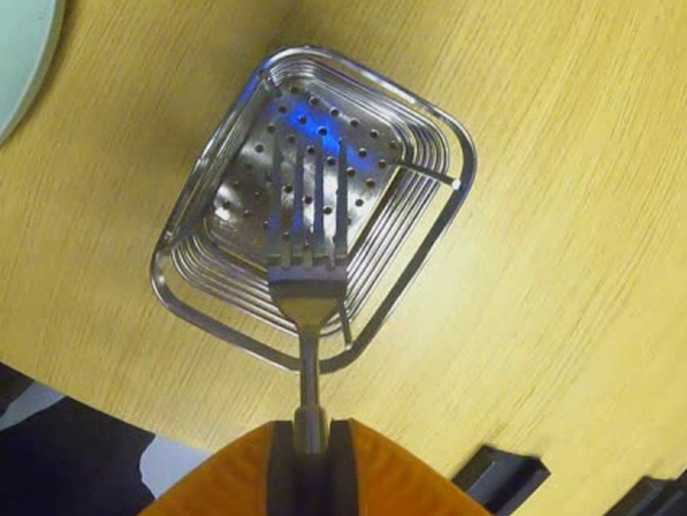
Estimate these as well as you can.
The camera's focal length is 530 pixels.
Depth to pixel (301, 453), please. Measure in millimetres.

123

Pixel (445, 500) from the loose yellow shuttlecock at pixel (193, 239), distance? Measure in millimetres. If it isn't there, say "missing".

missing

